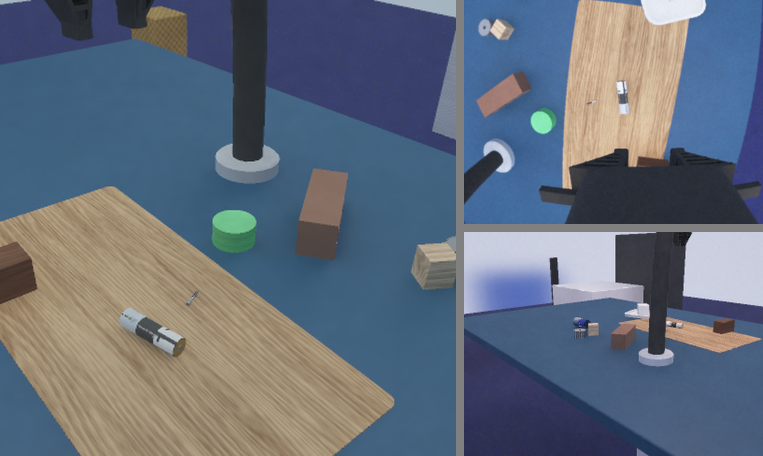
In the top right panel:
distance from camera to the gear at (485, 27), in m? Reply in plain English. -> The gear at (485, 27) lies at roughly 0.395 meters from the camera.
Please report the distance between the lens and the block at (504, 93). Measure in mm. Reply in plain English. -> The range from the camera to the block at (504, 93) is 409 millimeters.
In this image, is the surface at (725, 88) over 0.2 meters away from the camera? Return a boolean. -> true
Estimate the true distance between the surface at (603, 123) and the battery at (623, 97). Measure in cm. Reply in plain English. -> Between the surface at (603, 123) and the battery at (623, 97), the distance is 7.6 centimeters.
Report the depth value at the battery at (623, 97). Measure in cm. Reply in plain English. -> The battery at (623, 97) is at a depth of 41.3 centimeters.
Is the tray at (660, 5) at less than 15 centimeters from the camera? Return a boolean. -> false
